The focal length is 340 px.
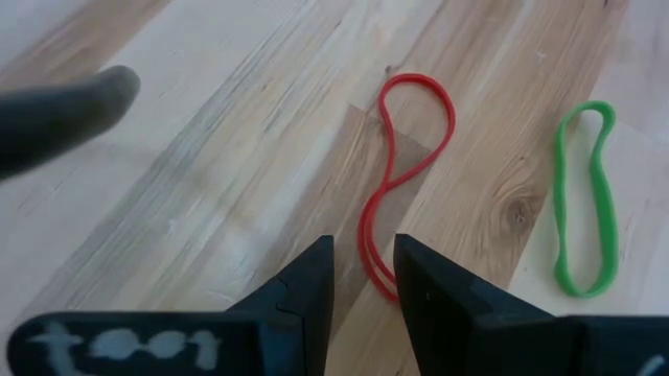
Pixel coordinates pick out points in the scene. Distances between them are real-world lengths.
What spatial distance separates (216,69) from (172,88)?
0.061 ft

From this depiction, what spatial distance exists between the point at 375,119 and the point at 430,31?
0.171 feet

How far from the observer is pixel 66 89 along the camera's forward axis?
0.413 ft

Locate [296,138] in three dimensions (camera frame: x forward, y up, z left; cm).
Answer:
(12.9, 2.0, 1.5)

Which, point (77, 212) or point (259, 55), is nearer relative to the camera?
point (77, 212)

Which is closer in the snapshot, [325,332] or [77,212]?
[325,332]

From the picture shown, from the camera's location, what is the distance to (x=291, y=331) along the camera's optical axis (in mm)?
45

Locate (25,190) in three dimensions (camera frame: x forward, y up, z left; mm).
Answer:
(115, 0, 107)

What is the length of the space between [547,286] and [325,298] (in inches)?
3.50

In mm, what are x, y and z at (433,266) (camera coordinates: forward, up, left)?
(82, -18, -23)

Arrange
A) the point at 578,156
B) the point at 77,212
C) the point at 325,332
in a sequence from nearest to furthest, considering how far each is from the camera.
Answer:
1. the point at 325,332
2. the point at 77,212
3. the point at 578,156

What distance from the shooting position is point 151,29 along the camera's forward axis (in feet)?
0.455

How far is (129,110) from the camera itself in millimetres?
127

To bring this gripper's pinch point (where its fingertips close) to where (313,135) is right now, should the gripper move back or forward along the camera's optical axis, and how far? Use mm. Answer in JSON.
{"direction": "forward", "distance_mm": 21}

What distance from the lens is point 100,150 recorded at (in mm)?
122

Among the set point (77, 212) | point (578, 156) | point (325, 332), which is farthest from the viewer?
point (578, 156)

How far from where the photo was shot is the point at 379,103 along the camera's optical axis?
5.38 inches

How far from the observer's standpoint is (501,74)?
14.6cm

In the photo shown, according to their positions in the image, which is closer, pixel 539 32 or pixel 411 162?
pixel 411 162

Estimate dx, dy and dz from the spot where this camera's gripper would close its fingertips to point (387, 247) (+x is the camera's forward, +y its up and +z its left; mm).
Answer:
(10, 0, -8)

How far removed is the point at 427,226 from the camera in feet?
0.403

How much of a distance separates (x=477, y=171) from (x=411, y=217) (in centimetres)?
3.3

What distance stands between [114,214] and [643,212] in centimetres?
19.7

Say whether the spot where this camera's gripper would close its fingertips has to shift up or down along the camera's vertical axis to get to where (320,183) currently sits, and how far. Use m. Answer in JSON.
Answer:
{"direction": "up", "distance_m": 0.022}

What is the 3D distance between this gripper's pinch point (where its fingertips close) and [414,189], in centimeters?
3.2

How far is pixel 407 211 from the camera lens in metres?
0.124

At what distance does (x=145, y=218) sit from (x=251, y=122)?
51 millimetres
